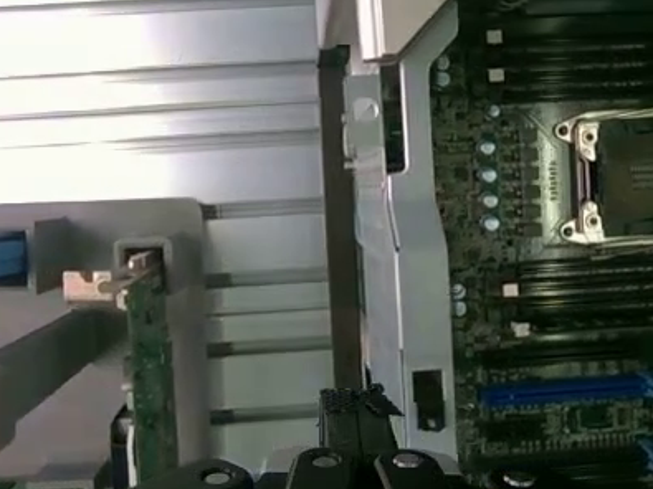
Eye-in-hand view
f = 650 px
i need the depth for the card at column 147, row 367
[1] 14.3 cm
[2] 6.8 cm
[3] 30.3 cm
3
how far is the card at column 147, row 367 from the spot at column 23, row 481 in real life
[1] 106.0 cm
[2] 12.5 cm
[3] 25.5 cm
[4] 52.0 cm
2
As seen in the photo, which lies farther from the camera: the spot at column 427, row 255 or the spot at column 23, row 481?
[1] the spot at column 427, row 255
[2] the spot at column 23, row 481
2
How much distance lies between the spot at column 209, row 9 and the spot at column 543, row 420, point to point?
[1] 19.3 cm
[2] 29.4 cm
2
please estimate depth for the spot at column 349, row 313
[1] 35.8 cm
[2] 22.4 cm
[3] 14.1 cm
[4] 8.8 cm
1
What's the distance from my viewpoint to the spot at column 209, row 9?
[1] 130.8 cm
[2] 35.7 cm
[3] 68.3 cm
2
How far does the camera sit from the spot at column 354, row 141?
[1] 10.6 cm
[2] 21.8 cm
2
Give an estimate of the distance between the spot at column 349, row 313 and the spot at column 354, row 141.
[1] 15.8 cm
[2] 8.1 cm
1
